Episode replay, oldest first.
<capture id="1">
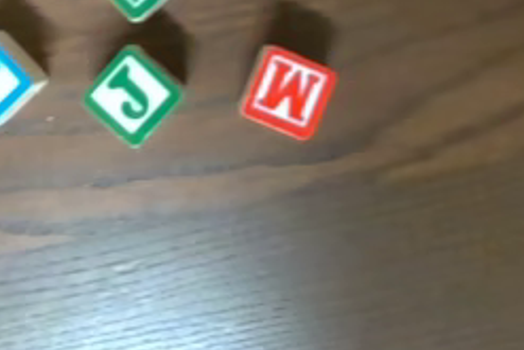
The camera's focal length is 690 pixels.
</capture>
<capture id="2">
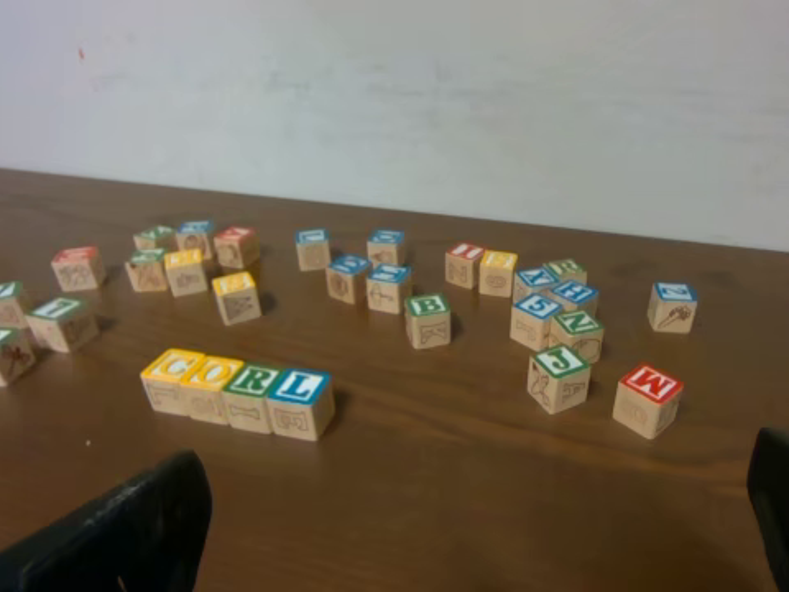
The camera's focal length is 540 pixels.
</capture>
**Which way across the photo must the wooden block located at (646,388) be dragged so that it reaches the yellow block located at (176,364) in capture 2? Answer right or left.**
left

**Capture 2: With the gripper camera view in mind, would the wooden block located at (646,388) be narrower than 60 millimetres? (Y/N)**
Y

